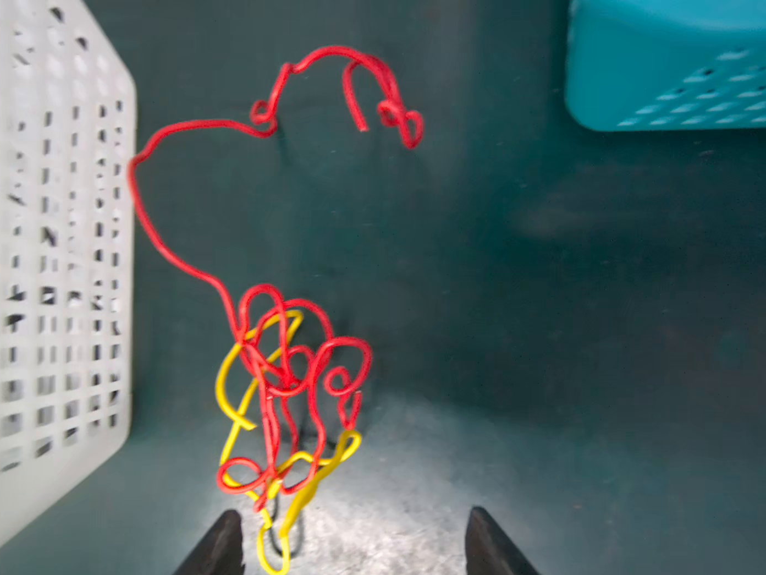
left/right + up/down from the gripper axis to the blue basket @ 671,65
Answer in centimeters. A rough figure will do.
9 cm right / 10 cm up
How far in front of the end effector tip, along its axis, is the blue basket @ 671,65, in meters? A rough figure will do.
0.06 m
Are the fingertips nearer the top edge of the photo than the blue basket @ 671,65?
no
